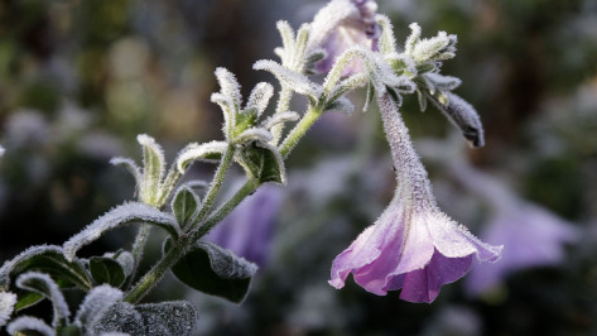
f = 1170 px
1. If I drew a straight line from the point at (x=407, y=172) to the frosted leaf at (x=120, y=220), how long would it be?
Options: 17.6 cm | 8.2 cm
8.2 cm
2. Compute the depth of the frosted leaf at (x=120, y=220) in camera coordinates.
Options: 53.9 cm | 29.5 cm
29.5 cm
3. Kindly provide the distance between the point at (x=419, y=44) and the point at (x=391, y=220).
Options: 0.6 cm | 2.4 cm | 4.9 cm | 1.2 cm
4.9 cm
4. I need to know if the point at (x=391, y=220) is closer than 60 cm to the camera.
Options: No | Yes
Yes
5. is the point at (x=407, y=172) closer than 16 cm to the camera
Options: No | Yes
No
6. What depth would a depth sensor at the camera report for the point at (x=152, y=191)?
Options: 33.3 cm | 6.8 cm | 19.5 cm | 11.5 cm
33.3 cm
